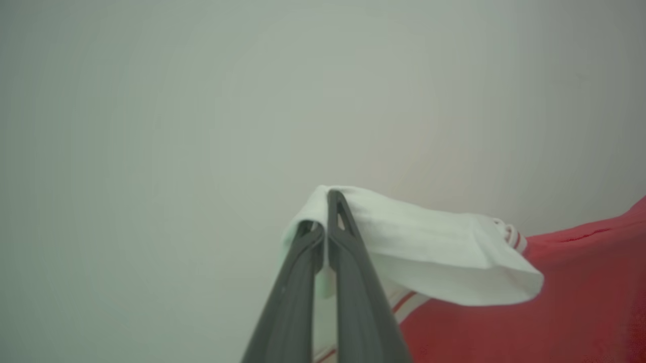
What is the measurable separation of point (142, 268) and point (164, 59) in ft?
0.931

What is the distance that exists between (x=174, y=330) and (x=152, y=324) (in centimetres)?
3.3

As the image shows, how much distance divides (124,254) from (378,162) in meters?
0.376

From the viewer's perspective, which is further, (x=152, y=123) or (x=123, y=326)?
(x=123, y=326)

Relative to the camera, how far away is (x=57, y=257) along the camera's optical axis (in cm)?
32.6

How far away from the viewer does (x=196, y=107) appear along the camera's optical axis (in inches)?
11.18

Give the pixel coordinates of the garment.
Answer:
(433,252)

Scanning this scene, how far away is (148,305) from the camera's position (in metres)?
0.358

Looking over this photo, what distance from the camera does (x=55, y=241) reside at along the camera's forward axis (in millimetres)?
322

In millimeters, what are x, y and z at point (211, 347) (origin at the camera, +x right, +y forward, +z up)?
(-180, 383, -247)

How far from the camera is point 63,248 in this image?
1.067ft

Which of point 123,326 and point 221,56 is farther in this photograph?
point 123,326

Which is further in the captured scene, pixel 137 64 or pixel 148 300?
pixel 148 300

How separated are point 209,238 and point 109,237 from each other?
0.443 feet

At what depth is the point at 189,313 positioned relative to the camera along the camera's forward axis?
1.215ft

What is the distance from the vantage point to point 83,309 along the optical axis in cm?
34.2

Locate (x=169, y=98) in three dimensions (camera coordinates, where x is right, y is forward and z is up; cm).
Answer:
(-18.1, 28.0, 11.0)

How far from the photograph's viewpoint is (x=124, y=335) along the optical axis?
357mm
